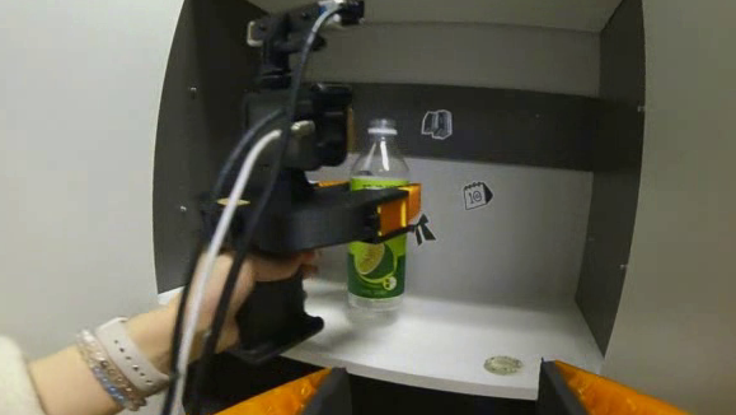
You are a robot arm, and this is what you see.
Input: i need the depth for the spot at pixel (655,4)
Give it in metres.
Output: 0.198 metres.
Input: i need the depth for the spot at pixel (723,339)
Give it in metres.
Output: 0.114 metres.
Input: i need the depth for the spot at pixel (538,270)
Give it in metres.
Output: 0.490 metres.
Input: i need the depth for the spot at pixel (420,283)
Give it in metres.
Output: 0.545 metres.
